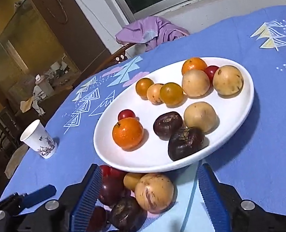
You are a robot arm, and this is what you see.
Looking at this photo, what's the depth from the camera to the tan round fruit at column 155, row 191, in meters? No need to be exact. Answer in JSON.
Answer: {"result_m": 0.19}
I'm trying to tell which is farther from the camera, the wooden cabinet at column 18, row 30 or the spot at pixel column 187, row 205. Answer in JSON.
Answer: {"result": "wooden cabinet at column 18, row 30"}
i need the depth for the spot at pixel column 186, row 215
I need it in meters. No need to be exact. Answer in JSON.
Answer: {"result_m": 0.18}
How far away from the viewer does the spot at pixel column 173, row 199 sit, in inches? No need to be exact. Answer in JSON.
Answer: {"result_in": 8}
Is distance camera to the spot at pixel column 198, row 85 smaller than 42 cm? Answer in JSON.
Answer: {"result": true}
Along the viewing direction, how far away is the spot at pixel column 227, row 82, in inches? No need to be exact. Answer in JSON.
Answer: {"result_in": 10}
